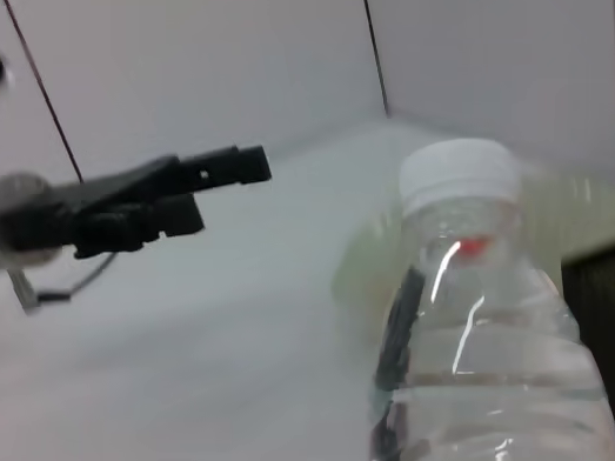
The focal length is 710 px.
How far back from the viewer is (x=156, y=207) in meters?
0.361

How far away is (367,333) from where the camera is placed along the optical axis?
509 millimetres

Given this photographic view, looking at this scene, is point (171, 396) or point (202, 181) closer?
point (202, 181)

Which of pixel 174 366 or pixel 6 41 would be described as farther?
pixel 6 41

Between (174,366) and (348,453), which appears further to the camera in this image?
(174,366)

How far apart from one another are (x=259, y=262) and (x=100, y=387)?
187 mm

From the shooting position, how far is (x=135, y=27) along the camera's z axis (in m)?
0.822

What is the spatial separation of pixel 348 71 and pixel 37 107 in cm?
38.4

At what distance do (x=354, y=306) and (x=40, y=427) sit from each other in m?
0.241

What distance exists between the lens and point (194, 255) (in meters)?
0.701

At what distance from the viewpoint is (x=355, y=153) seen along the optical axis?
846 millimetres

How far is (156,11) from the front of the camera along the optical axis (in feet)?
2.705

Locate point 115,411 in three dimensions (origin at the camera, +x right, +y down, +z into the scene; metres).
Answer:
(-0.134, 0.126, 0.497)

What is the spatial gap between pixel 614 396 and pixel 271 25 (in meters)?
0.674

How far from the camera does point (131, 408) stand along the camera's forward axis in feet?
1.628

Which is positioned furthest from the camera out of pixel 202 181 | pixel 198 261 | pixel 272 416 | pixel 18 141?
pixel 18 141

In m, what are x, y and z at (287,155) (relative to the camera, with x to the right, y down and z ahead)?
(-0.025, -0.095, 0.907)

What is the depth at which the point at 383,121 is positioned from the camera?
36.69 inches

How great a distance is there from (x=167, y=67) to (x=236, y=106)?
0.097 m

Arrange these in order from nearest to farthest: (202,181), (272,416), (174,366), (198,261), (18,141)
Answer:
(202,181) < (272,416) < (174,366) < (198,261) < (18,141)

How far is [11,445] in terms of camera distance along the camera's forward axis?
19.29 inches

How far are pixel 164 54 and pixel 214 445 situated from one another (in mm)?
538

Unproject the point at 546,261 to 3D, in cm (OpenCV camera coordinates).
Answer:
(17.4, 2.3, 52.0)
